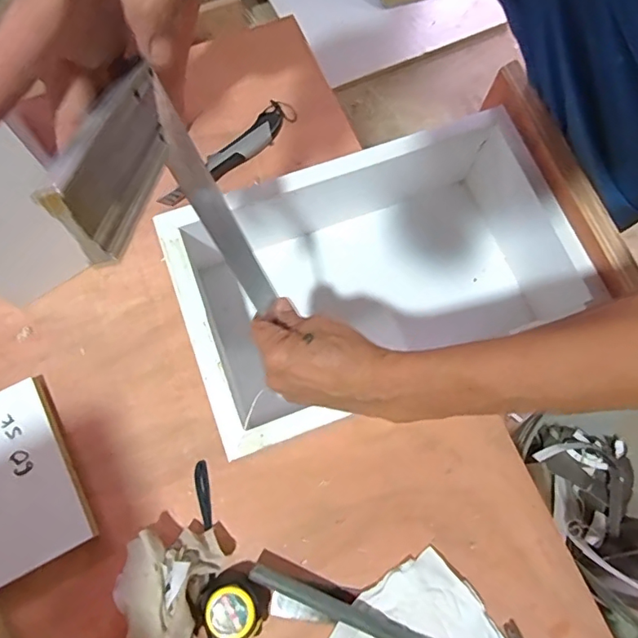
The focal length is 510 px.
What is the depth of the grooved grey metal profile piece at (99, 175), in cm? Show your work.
Edge pixels: (150, 68), (44, 210)
Real size ≈ 9.0 cm
Size in the image = √((150 - 44)² + (210 - 68)²) = 177 px
Depth = focal length × real size / size in the image = 510 × 9.0 / 177 = 25.9 cm
